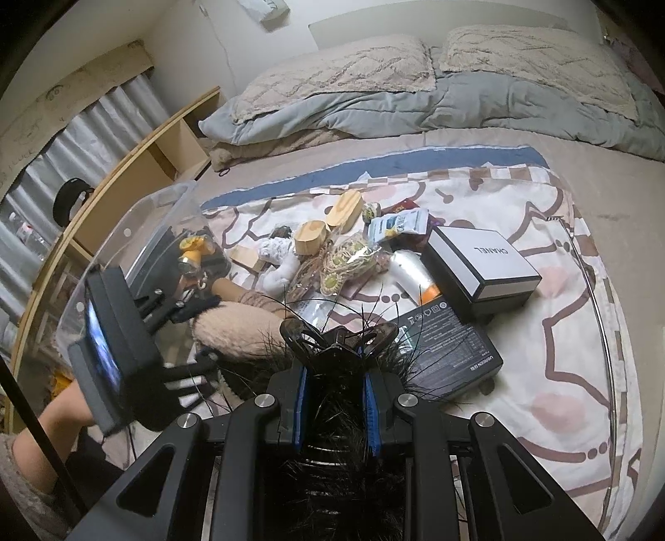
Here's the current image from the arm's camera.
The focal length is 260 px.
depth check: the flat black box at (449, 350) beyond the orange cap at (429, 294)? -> No.
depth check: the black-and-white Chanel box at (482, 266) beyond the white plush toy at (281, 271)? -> No.
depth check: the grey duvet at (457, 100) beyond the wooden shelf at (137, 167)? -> No.
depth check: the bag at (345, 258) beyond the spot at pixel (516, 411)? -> Yes.
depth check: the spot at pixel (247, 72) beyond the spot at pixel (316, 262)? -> Yes.
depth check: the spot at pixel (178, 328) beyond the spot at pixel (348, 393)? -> Yes.
